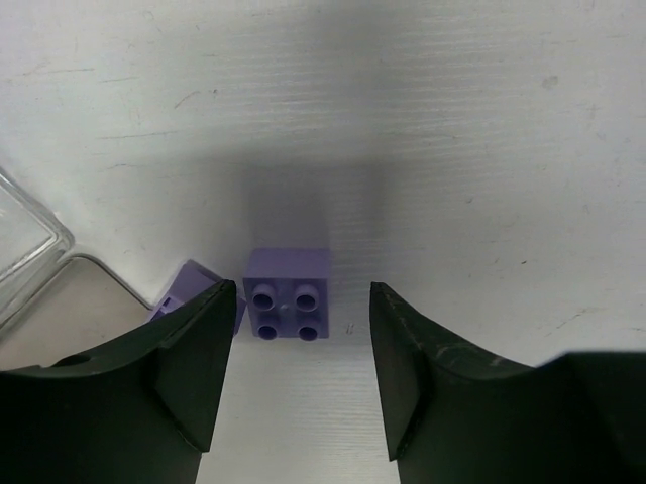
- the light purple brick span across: 3 centimetres
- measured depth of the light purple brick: 15 centimetres
